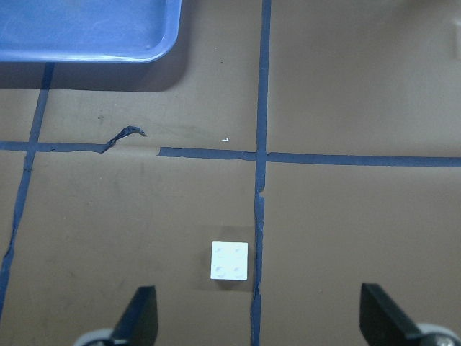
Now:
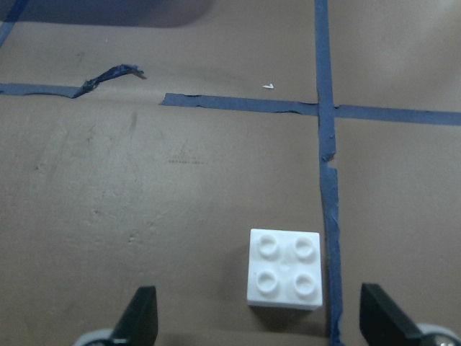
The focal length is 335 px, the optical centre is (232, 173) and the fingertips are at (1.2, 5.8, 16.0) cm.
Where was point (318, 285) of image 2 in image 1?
[244, 271]
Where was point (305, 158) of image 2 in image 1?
[246, 191]
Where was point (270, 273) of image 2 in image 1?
[221, 265]
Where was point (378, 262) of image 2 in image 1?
[283, 252]
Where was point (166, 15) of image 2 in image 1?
[153, 82]
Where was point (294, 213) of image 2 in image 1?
[239, 226]
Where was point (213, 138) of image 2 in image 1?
[191, 179]
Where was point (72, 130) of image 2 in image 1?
[104, 177]
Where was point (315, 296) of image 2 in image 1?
[243, 276]
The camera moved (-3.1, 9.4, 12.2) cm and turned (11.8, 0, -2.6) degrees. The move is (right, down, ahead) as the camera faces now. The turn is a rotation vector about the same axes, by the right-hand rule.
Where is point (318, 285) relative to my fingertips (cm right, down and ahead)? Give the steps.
In image 1: (244, 271)
Lens distortion: small
Corrected for the turn = (244, 271) rotated by (-11.8, 0, 2.6) degrees = (239, 352)
Parallax in x = 239 - 318 = -79 px
Pixels from centre = 239 - 232 = 7 px
Depth = (focal length * move right - pixels from centre * move ahead) / parallax = (335 * (-3.1) - 7 * 12.2) / (-79) = (-1038.5 - 85.4) / (-79) = -1123.9 / (-79) = 14.2 cm
Right of the camera = (x - centre x) * depth / focal length = (318 - 232) * 14.2 / 335 = 3.6 cm
Down from the camera = (y - centre y) * depth / focal length = (285 - 173) * 14.2 / 335 = 4.7 cm
From the fingertips = (right, down, depth) - fingertips = (3.6, 4.7, 14.2) - (1.2, 5.8, 16.0) = (2.4, -1.1, -1.8) cm
Between the fingers? maybe
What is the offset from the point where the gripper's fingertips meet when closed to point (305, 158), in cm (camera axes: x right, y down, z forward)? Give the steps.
In image 1: (246, 191)
Lens distortion: small
Corrected for the turn = (246, 191) rotated by (-11.8, 0, 2.6) degrees = (244, 263)
Parallax in y = 263 - 158 = 105 px
Pixels from centre = 263 - 173 = 90 px
Depth = (focal length * move down - pixels from centre * move ahead) / parallax = (335 * 9.4 - 90 * 12.2) / 105 = (3149 - 1098) / 105 = 2051 / 105 = 19.5 cm
Right of the camera = (x - centre x) * depth / focal length = (305 - 232) * 19.5 / 335 = 4.2 cm
Down from the camera = (y - centre y) * depth / focal length = (158 - 173) * 19.5 / 335 = -0.9 cm
From the fingertips = (right, down, depth) - fingertips = (4.2, -0.9, 19.5) - (1.2, 5.8, 16.0) = (3.0, -6.7, 3.5) cm
Between the fingers? no
